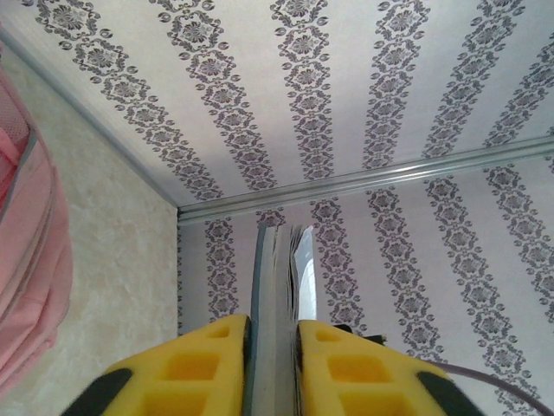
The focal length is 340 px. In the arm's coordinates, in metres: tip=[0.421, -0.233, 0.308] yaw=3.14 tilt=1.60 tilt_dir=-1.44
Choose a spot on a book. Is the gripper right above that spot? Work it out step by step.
Book: at (277, 277)
Spot straight below the gripper: left of the image
Gap right in the image ≈ -0.014 m (as if seen from straight overhead; perspective puts the point's pixel right of the landing spot)
Gap up in the image ≈ 0.007 m
Image right, in the arm's axes = (cos(yaw), sin(yaw)) = (cos(3.14), sin(3.14)) = (-1.000, 0.002)
Image up, in the arm's axes = (-sin(yaw), cos(yaw)) = (-0.002, -1.000)
Move = gap right × image right + gap up × image up = -0.014 × (-1.000, 0.002) + 0.007 × (-0.002, -1.000) = (0.014, -0.007) m
New position = tip + move = (0.421, -0.233) + (0.014, -0.007) = (0.435, -0.240) m
Length of the move = √(0.014² + (-0.007)²) = 0.016 m
Lined up (within 0.02 m)? 0.016 < 0.02, so yes
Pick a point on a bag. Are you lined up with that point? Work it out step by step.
Bag: at (26, 260)
Spot straight below the gripper: left of the image
Gap right in the image ≈ 0.019 m
Gap up in the image ≈ 0.164 m
Image right, in the arm's axes = (cos(yaw), sin(yaw)) = (cos(3.14), sin(3.14)) = (-1.000, 0.002)
Image up, in the arm's axes = (-sin(yaw), cos(yaw)) = (-0.002, -1.000)
Move = gap right × image right + gap up × image up = 0.019 × (-1.000, 0.002) + 0.164 × (-0.002, -1.000) = (-0.019, -0.164) m
New position = tip + move = (0.421, -0.233) + (-0.019, -0.164) = (0.402, -0.397) m
Length of the move = √((-0.019)² + (-0.164)²) = 0.165 m
Lined up (within 0.02 m)? 0.165 ≥ 0.02, so no
